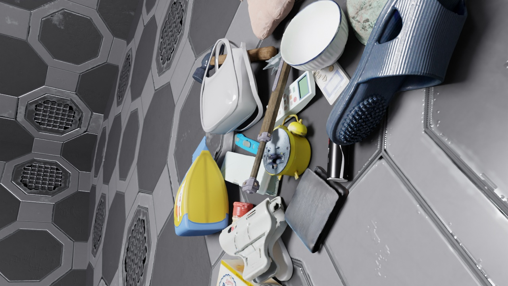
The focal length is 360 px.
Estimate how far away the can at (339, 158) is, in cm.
54.9
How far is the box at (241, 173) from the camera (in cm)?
76.0
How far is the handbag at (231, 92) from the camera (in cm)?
83.0
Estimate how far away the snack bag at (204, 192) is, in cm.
84.5
